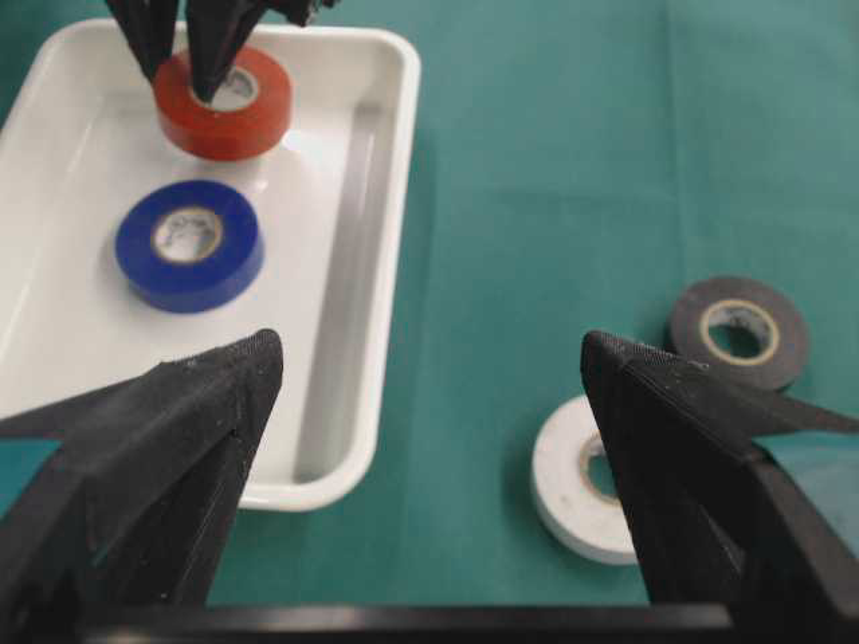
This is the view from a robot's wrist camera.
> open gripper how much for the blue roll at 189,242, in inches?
Maybe 2.9 in.
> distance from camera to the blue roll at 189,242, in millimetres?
Its depth is about 467 mm.
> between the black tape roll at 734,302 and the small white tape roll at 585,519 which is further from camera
The farther one is the black tape roll.
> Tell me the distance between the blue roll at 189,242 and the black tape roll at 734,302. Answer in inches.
Just about 11.4 in.
